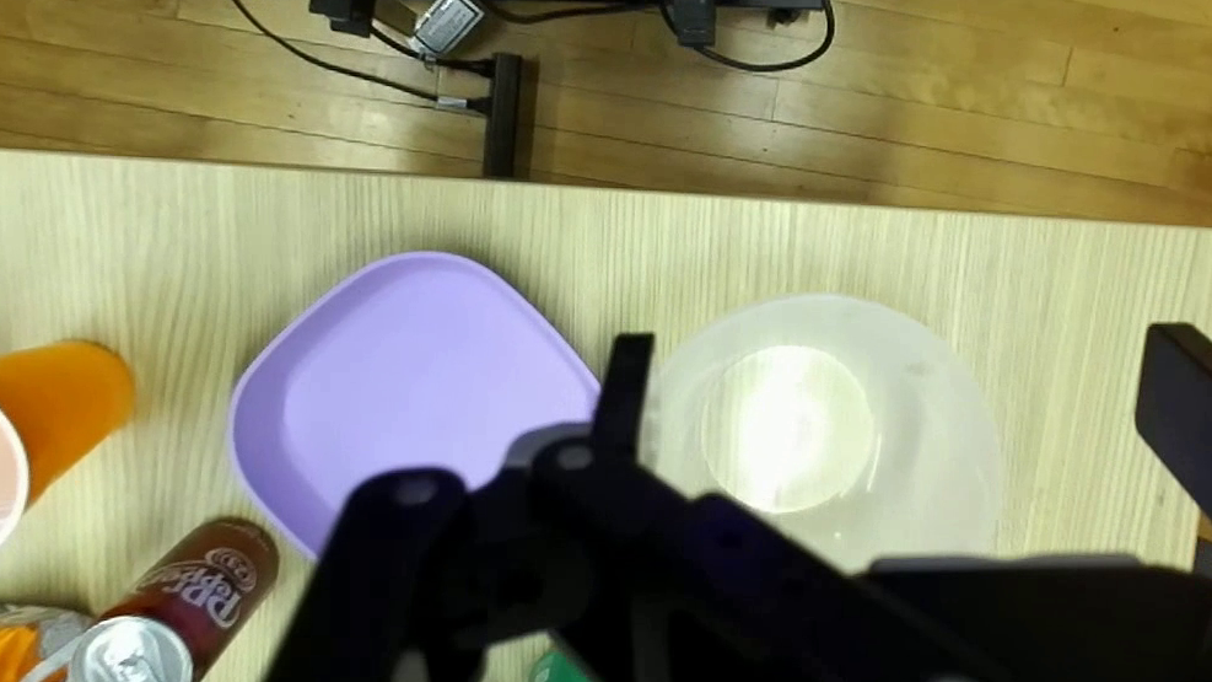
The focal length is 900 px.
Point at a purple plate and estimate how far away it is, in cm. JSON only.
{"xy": [420, 368], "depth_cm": 51.2}
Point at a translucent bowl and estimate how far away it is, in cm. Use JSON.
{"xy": [818, 417], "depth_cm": 54.1}
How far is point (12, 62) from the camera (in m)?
1.153
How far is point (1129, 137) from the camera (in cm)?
129.6
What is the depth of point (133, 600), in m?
0.426
